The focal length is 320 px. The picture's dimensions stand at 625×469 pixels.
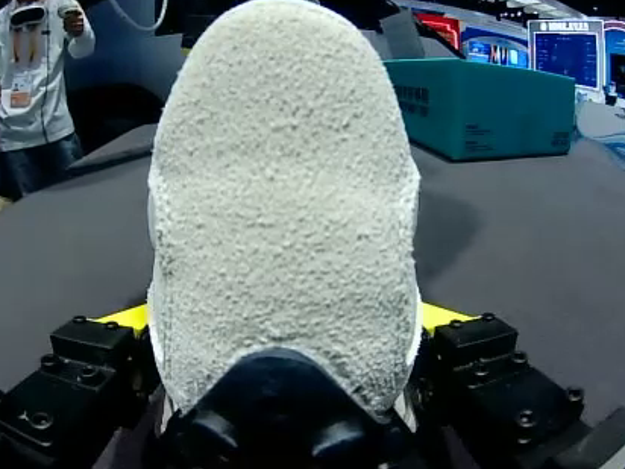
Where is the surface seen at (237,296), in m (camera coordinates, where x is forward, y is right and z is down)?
(0.062, -0.015, 0.013)

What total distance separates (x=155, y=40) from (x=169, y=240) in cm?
265.6

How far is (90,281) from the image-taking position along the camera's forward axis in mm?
178

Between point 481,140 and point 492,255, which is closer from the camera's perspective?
point 492,255

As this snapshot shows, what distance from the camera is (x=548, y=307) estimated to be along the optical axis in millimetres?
150

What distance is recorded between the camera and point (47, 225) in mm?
248

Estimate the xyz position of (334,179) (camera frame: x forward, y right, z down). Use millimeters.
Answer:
(64, 4, -11)

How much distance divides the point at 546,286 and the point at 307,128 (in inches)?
7.65

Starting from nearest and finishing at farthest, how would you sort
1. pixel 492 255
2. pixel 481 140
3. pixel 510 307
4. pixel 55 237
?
pixel 510 307 < pixel 492 255 < pixel 55 237 < pixel 481 140

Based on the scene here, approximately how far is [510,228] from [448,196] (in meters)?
0.080

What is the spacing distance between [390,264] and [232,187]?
37mm

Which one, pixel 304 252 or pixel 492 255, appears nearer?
pixel 304 252

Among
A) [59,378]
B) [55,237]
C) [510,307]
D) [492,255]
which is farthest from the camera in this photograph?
[55,237]

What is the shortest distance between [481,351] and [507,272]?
14.4 cm

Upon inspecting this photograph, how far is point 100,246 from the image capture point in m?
0.220

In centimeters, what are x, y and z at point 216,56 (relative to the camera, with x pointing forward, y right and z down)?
(6.1, -2.1, -3.9)

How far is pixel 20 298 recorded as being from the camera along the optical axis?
0.149 metres

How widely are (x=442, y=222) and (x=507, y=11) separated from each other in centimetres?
775.6

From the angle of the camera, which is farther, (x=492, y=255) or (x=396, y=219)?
(x=492, y=255)

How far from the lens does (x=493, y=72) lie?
349mm

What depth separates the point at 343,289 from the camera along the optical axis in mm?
64

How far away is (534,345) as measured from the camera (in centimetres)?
12.9

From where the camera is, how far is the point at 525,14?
15.352 feet
